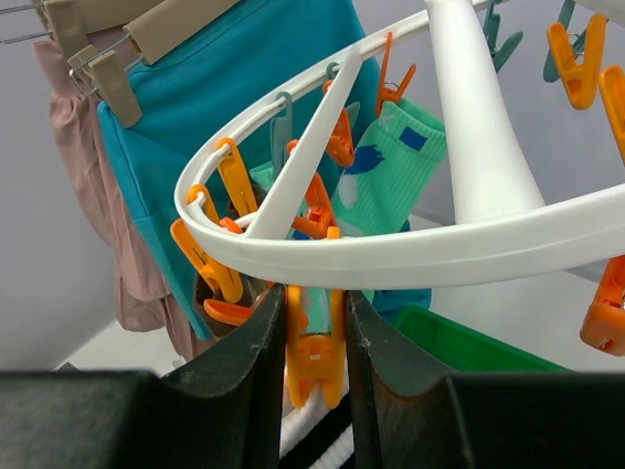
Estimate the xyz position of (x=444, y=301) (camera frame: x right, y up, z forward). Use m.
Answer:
(0.207, -0.106, 0.674)

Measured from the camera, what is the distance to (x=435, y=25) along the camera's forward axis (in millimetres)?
214

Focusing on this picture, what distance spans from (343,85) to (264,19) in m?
0.142

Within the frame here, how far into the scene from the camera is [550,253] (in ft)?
0.349

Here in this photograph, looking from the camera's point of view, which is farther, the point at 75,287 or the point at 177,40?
the point at 75,287

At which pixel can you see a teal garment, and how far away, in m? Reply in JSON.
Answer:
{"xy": [256, 78], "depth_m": 0.392}

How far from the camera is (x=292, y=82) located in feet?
1.150

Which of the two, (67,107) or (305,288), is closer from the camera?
(305,288)

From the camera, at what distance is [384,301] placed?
0.618 m

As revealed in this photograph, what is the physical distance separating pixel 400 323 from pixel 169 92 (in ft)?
1.380

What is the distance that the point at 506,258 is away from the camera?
110 millimetres

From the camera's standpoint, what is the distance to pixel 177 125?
1.144ft

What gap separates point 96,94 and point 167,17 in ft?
0.251

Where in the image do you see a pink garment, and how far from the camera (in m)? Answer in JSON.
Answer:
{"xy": [91, 189], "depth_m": 0.350}

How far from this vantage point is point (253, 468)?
7.8cm

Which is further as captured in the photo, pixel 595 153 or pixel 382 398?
pixel 595 153

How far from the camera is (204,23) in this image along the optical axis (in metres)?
0.338

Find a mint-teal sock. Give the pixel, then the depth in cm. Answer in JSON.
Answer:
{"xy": [395, 162], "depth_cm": 42.0}

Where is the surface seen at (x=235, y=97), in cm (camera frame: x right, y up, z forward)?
(-6.7, 12.0, 37.8)

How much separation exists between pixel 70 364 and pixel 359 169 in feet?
1.941
